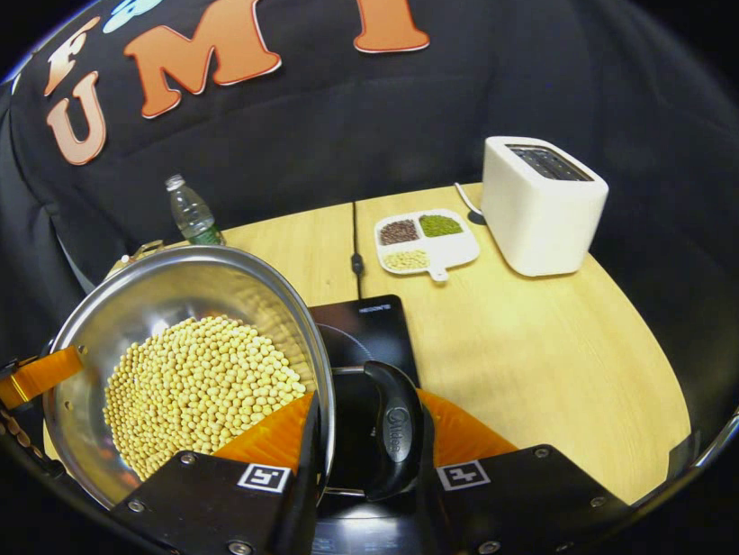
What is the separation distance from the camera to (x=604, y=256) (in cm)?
64.3

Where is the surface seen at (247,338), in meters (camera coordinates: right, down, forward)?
(-0.089, 0.052, 0.197)

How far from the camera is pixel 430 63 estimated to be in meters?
0.42

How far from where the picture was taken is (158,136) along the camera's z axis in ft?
1.54

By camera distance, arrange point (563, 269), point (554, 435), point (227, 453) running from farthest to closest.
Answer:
1. point (563, 269)
2. point (554, 435)
3. point (227, 453)

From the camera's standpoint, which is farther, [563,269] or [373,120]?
[373,120]

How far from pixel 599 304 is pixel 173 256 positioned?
0.48 m

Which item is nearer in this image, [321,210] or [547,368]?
[547,368]

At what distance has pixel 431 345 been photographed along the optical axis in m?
0.31

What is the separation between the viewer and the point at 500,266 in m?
0.39

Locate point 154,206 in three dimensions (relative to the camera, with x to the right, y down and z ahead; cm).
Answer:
(-58.7, -21.3, 60.7)

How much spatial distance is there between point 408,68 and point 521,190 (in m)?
0.40

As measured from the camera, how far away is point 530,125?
1.703ft

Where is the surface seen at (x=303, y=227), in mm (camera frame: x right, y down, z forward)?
(-134, -115, 572)

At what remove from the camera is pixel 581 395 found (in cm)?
21.8

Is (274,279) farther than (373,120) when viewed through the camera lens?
No

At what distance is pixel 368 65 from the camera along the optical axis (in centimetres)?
42.7

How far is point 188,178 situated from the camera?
575mm

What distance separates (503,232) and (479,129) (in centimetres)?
35.0

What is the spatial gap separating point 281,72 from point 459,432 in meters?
0.66

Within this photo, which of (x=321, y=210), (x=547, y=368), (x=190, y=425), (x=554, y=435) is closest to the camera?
(x=190, y=425)

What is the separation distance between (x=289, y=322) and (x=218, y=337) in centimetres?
8.0

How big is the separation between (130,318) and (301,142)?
0.52m
